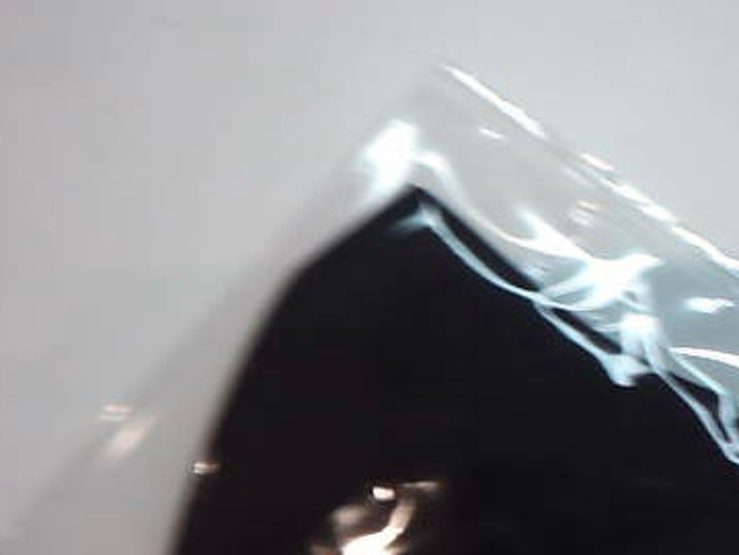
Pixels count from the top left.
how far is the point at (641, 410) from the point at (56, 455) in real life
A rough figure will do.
Approx. 0.12 m.

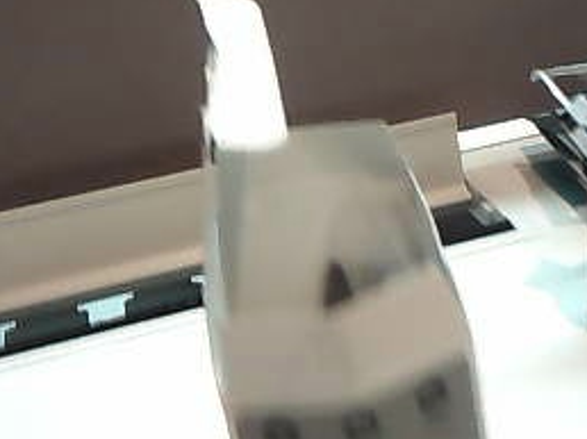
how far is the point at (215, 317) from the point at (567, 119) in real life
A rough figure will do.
Approx. 0.33 m.

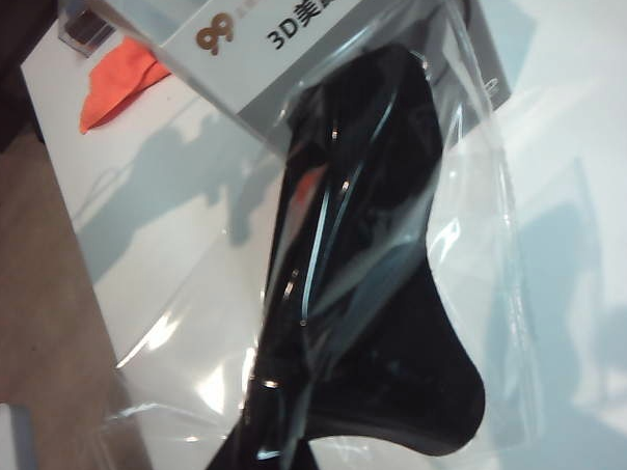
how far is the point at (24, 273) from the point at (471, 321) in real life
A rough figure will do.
Approx. 2.40 m.

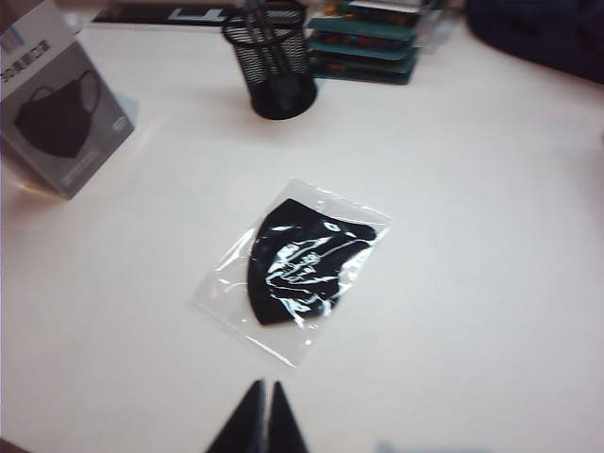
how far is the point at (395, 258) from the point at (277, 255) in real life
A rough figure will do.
Approx. 0.11 m.

